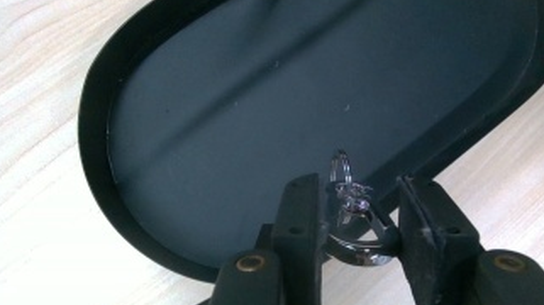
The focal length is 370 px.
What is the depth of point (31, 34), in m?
0.190
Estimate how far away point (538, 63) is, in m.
0.238
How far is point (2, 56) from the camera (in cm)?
18.8
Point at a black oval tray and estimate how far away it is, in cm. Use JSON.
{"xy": [258, 73], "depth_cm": 21.1}
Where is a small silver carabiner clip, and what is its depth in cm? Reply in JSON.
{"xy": [373, 253], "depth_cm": 9.9}
